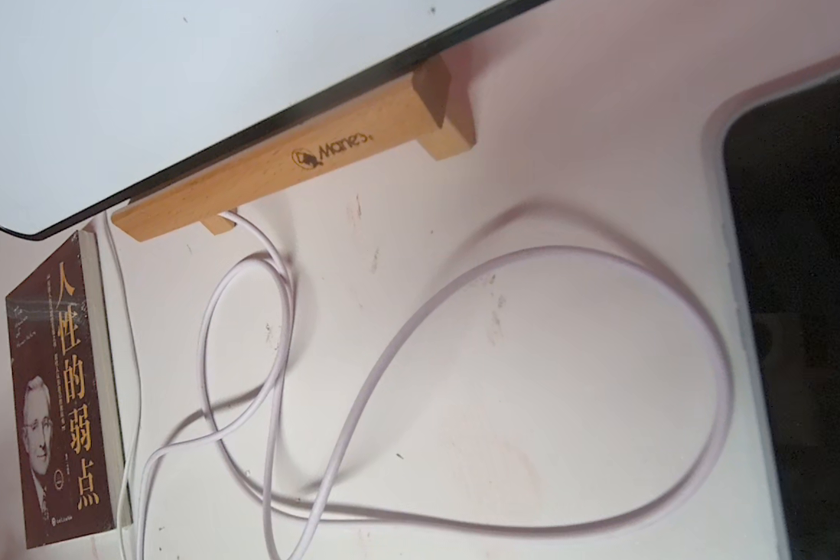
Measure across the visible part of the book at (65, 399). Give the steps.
True size ≈ 20.4 cm
Opposite edges: (53, 252), (77, 536)
Size in pixels = √((77 - 53)² + (536 - 252)²) = 285 px
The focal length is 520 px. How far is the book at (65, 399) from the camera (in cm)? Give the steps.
Depth = focal length × true size / size in pixels = 520 × 20.4 / 285 = 37.2 cm
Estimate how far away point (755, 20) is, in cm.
16.4
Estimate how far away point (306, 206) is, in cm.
27.3
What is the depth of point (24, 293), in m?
0.442
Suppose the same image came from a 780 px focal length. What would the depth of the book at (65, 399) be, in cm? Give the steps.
Depth = focal length × true size / size in pixels = 780 × 20.4 / 285 = 55.8 cm
